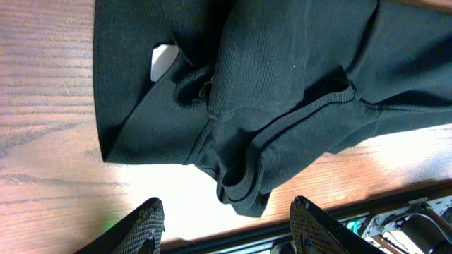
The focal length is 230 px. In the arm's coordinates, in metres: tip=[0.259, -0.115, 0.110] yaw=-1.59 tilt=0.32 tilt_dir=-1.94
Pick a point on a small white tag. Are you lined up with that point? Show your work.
Small white tag: pixel (165, 52)
Where the gripper would land: (186, 97)
Offset right in the picture: about -0.011 m
Offset up in the picture: about 0.035 m
Picture right, in the arm's axes = (cos(yaw), sin(yaw)) = (cos(-1.59), sin(-1.59)) = (-0.019, -1.000)
Picture up, in the arm's axes = (-sin(yaw), cos(yaw)) = (1.000, -0.019)
Move = offset right * picture right + offset up * picture up = -0.011 * (-0.019, -1.000) + 0.035 * (1.000, -0.019) = (0.035, 0.010) m
New position = tip + move = (0.259, -0.115) + (0.035, 0.010) = (0.294, -0.105) m
Distance to move = sqrt(0.035^2 + 0.010^2) = 0.036 m
Lined up (within 0.02 m)? 0.036 >= 0.02, so no
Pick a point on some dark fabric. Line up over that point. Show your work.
Dark fabric: pixel (327, 70)
Where the gripper would land: (186, 97)
Offset right in the picture: about 0.139 m
Offset up in the picture: about 0.009 m
Picture right, in the arm's axes = (cos(yaw), sin(yaw)) = (cos(-1.59), sin(-1.59)) = (-0.019, -1.000)
Picture up, in the arm's axes = (-sin(yaw), cos(yaw)) = (1.000, -0.019)
Move = offset right * picture right + offset up * picture up = 0.139 * (-0.019, -1.000) + 0.009 * (1.000, -0.019) = (0.006, -0.139) m
New position = tip + move = (0.259, -0.115) + (0.006, -0.139) = (0.265, -0.254) m
Distance to move = sqrt(0.006^2 + (-0.139)^2) = 0.139 m
Lined up before the move (within 0.02 m)? 0.139 >= 0.02, so no
